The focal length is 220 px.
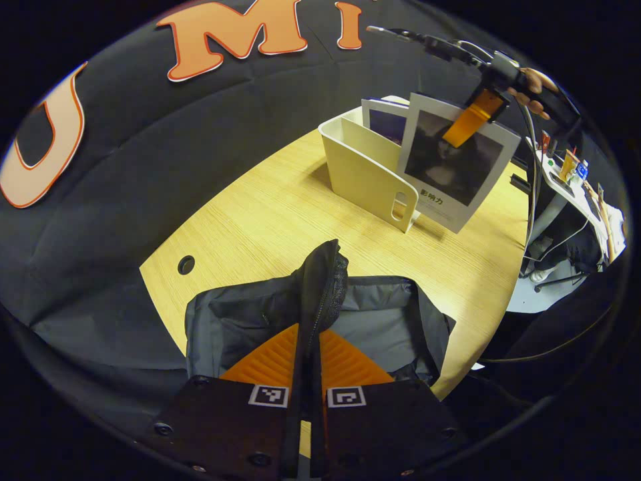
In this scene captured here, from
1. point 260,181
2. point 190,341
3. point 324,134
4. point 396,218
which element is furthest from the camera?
point 260,181

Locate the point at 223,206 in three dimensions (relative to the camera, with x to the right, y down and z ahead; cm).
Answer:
(-27.6, -11.3, 55.8)

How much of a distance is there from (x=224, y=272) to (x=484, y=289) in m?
0.58

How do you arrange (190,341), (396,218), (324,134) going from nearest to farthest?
(190,341) → (324,134) → (396,218)

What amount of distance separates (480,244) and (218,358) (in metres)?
0.60

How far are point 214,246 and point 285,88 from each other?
537 mm

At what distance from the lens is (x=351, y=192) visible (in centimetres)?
47.3

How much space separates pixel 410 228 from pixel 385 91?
0.73 meters

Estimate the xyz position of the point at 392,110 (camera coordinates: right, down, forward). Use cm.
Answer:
(14.2, -28.2, 32.3)

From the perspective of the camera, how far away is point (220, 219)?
0.53 m

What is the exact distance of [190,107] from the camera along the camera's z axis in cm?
31.7

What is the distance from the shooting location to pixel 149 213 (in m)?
0.42

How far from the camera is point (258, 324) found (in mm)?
328

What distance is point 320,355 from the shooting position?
0.10m

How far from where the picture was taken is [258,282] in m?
0.38

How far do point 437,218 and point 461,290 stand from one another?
17.2cm

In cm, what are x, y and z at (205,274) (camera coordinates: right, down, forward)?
(-26.8, 9.1, 44.4)

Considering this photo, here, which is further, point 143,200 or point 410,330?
point 143,200

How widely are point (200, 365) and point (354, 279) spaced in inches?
11.86

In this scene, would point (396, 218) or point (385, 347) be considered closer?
point (385, 347)

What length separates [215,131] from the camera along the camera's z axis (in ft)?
1.38

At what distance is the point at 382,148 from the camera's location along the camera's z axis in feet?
1.27

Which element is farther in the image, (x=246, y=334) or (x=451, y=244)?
(x=451, y=244)
